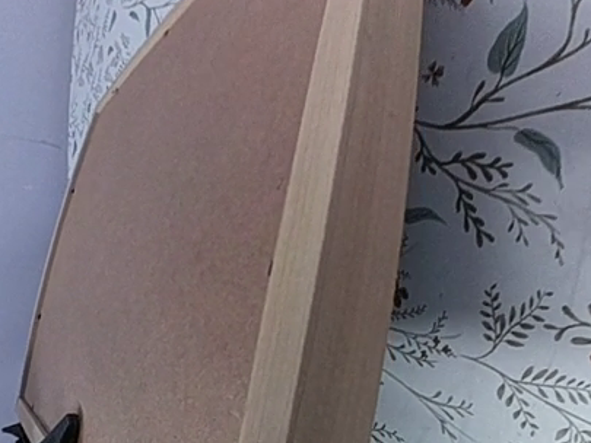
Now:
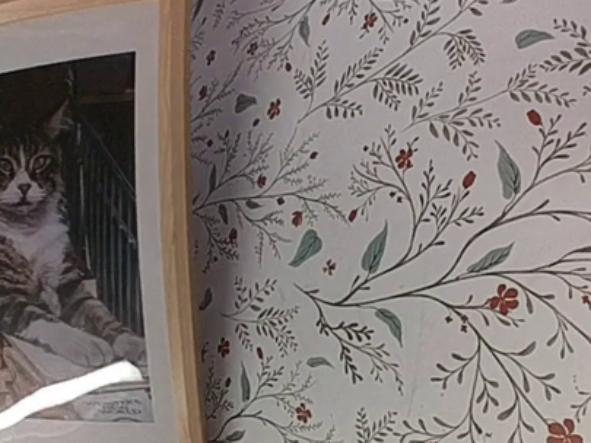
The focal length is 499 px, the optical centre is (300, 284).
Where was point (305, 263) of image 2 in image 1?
hidden
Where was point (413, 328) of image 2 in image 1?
[581, 159]
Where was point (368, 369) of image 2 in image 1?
[504, 224]
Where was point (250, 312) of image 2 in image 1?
hidden
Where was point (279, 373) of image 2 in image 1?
hidden
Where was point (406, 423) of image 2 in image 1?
[567, 310]
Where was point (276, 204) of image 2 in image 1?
hidden
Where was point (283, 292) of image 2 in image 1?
hidden
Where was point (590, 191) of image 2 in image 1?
out of view
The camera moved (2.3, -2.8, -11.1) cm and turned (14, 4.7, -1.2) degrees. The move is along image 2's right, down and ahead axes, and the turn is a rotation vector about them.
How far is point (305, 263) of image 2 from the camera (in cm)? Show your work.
Same point in image 1: hidden, so can't triangulate
Estimated depth ~ 34.6 cm
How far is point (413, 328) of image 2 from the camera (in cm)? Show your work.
Same point in image 1: (581, 159)
Lens distortion: too large to triangulate
Estimated depth ~ 27.8 cm
